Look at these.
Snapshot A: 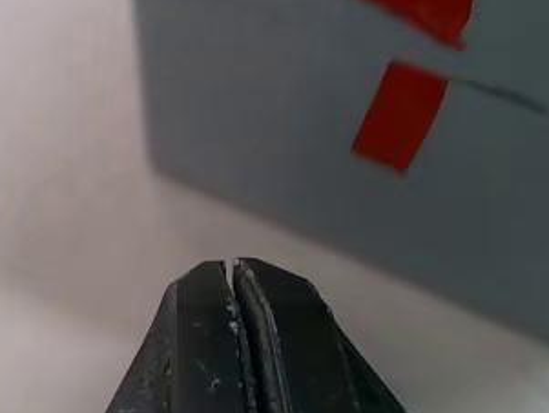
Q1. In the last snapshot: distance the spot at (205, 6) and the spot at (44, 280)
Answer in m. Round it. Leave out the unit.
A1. 0.05

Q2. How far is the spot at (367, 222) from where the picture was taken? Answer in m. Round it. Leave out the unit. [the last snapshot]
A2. 0.11

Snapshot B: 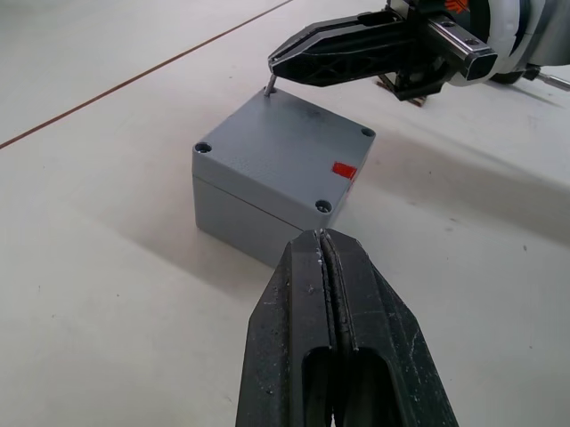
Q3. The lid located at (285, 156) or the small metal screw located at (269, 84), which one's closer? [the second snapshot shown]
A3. lid

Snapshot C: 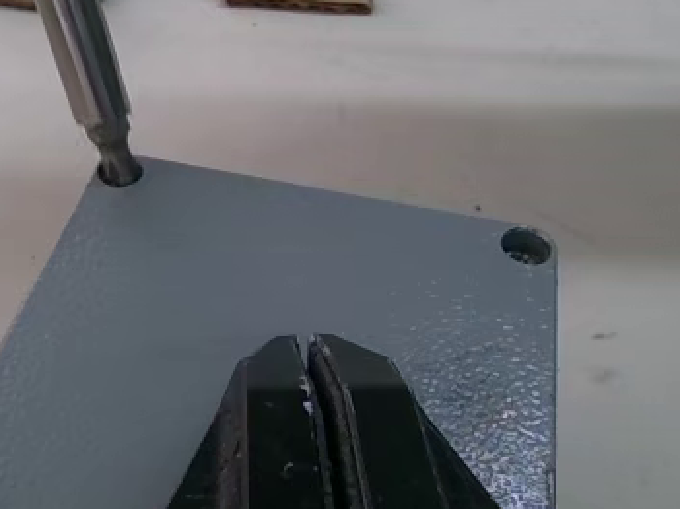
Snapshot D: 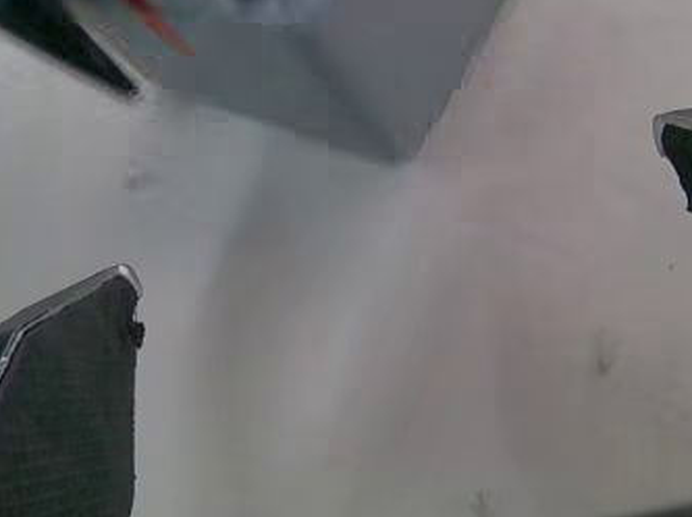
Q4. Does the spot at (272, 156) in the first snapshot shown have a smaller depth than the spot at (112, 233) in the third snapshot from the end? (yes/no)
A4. Yes.

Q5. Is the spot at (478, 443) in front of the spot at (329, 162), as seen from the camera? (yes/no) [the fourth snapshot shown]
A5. Yes.

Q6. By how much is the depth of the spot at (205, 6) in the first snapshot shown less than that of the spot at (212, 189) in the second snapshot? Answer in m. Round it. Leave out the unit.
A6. 0.09

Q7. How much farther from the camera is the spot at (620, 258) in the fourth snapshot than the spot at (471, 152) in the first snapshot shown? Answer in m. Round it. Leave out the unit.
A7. 0.04

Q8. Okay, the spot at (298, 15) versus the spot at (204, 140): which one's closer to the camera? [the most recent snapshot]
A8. spot at (298, 15)

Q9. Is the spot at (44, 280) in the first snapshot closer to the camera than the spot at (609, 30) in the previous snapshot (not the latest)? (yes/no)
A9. Yes.

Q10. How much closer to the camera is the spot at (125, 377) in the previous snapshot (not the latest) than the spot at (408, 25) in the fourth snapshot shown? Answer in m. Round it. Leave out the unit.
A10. 0.03

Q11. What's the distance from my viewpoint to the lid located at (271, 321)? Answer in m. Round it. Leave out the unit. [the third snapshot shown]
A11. 0.11

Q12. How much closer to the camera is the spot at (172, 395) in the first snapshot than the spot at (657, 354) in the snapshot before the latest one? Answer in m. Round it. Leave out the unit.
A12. 0.12

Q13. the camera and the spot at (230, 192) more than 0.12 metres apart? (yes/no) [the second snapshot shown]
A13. Yes.

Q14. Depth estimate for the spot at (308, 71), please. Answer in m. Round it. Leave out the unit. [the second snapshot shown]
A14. 0.19

